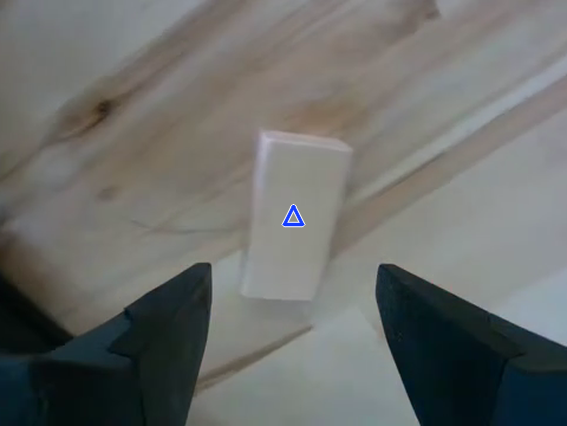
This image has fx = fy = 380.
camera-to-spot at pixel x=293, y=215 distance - 15.4 centimetres.
